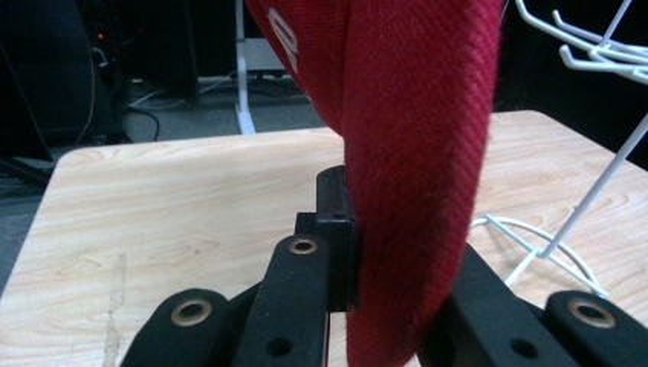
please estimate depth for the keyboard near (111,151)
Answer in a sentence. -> I don't see a keyboard.
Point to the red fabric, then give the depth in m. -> (416,176), 0.06 m
